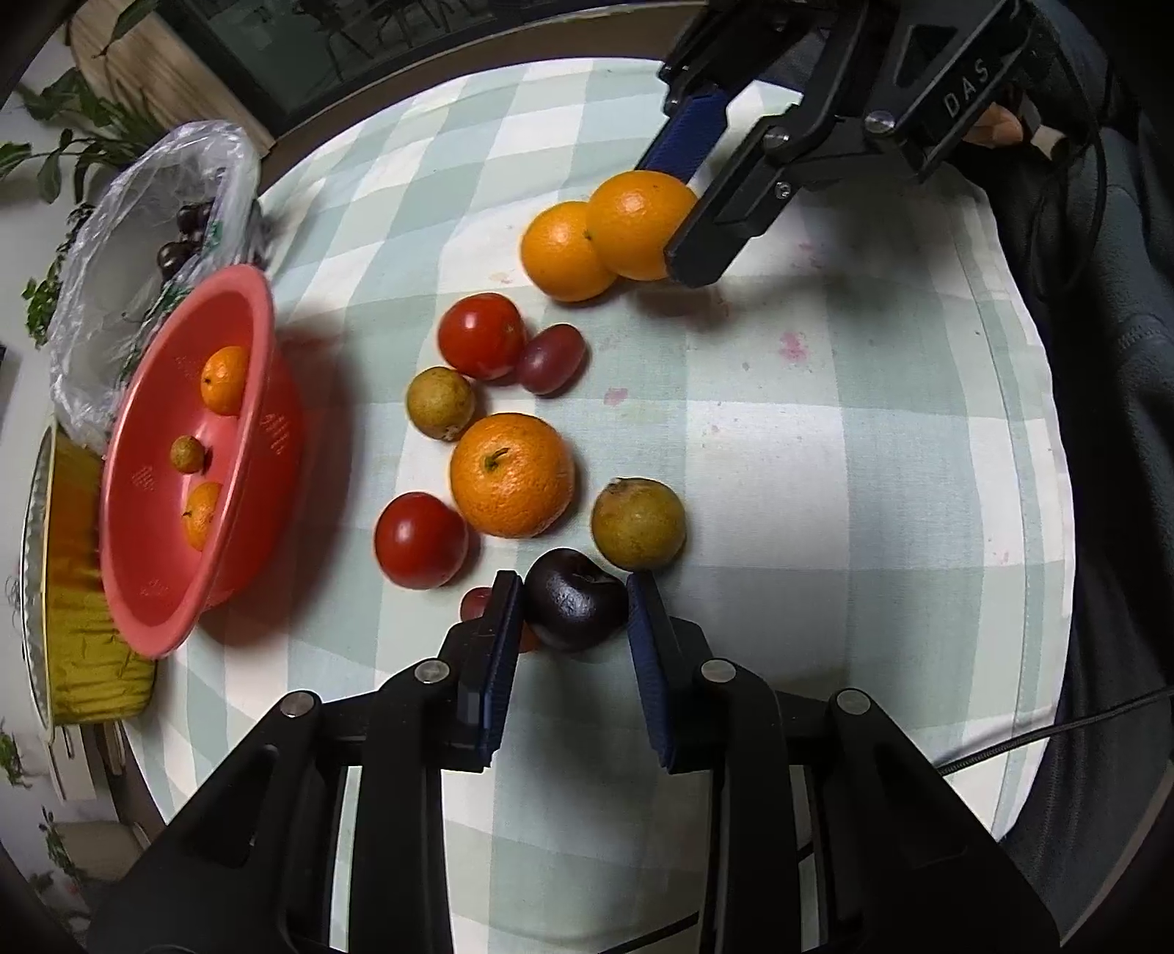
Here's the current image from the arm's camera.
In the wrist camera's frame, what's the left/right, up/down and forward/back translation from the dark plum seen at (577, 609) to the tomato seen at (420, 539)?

0.047 metres left; 0.016 metres up; 0.013 metres forward

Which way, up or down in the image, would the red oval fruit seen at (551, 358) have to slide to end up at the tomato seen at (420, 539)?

down

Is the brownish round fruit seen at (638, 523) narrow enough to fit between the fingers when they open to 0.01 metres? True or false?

false

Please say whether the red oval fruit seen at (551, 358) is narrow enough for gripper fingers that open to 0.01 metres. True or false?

false

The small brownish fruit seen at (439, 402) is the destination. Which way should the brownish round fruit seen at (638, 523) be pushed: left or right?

left

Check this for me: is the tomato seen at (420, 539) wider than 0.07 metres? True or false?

false

